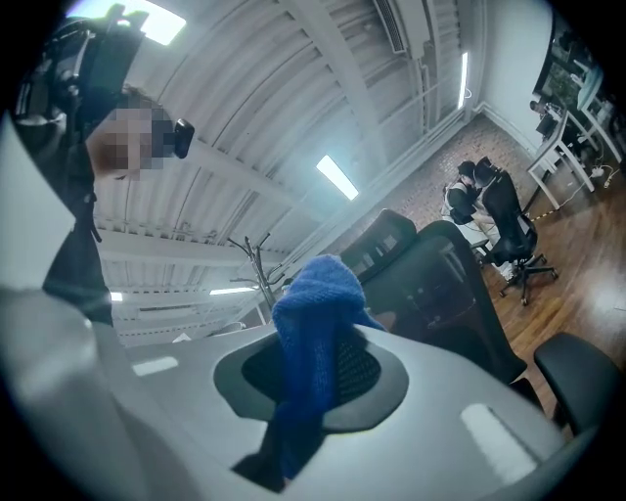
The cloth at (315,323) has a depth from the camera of 8.4 cm.
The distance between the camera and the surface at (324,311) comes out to 8.4 cm.
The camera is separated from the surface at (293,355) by 7.8 cm.
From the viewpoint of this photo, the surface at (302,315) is 8.2 cm away.
